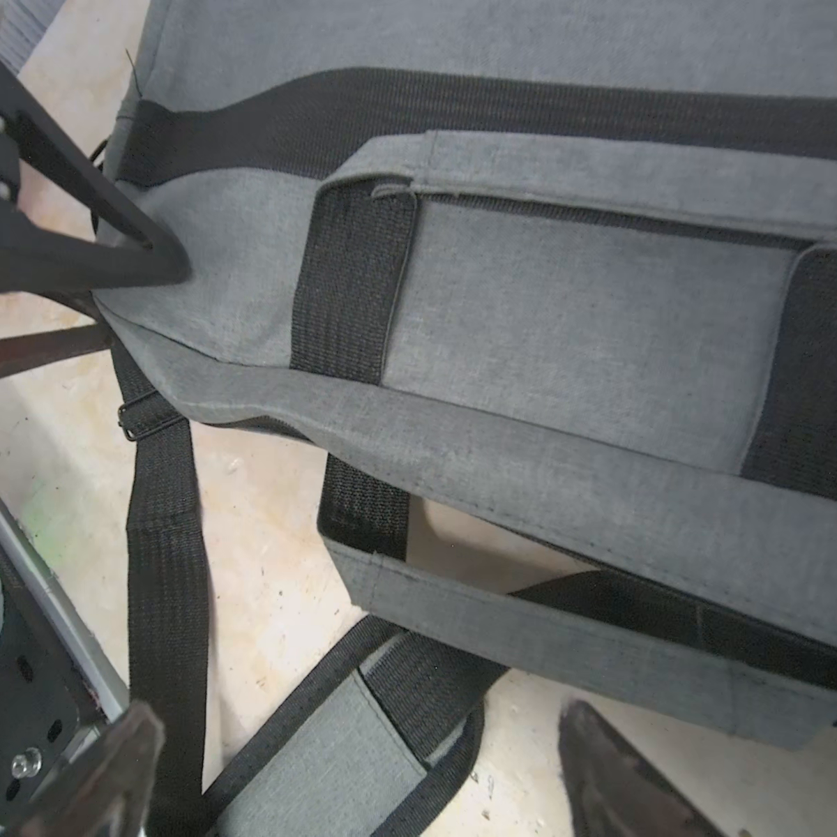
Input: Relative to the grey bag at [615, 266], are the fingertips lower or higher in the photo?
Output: lower
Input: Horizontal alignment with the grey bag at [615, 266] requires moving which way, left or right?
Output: right
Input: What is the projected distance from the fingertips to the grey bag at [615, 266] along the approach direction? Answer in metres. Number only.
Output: 0.086
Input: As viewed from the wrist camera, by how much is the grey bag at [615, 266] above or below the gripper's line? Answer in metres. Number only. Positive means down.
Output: -0.068
